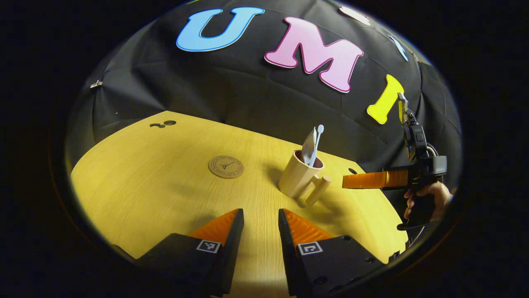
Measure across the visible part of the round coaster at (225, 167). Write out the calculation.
True span ≈ 8.9 cm
Edges: (208, 167), (243, 167)
Span in the image = 243 - 208 = 35 px
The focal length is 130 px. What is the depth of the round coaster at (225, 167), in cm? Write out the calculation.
Depth = focal length * true span / span in the image = 130 * 8.9 / 35 = 33.1 cm
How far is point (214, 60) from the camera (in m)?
0.341
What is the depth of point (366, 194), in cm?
39.3
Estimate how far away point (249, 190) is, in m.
0.275
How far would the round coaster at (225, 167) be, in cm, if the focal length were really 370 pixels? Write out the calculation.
Depth = focal length * true span / span in the image = 370 * 8.9 / 35 = 94.1 cm
